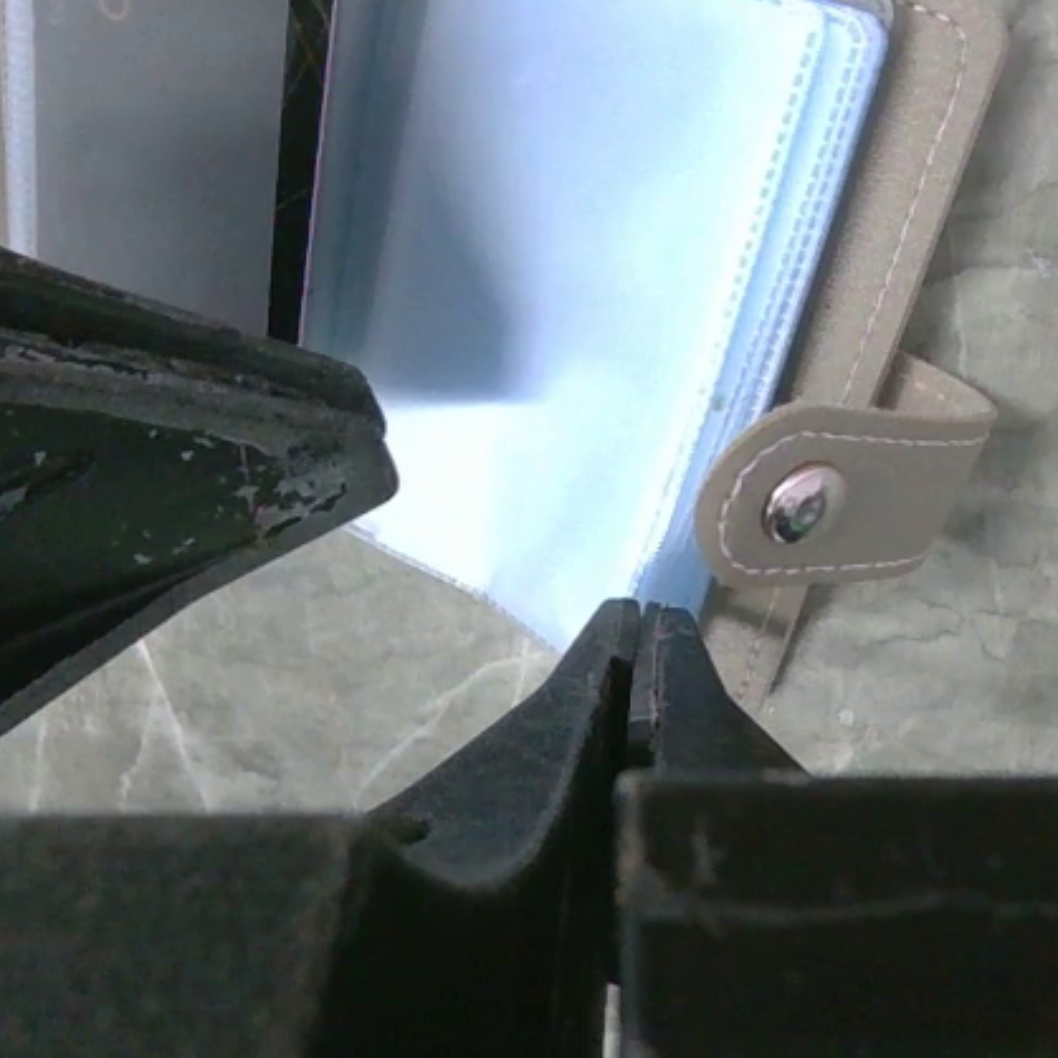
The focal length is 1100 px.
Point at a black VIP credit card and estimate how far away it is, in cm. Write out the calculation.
Position in the image: (175, 56)
Endpoints: (36, 112), (317, 112)
Size in pixels = 317 - 36 = 281 px
Real size ≈ 3.8 cm
Depth = focal length × real size / size in pixels = 1100 × 3.8 / 281 = 14.9 cm
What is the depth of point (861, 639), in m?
0.16
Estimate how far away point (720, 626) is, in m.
0.16
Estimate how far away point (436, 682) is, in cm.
19.4
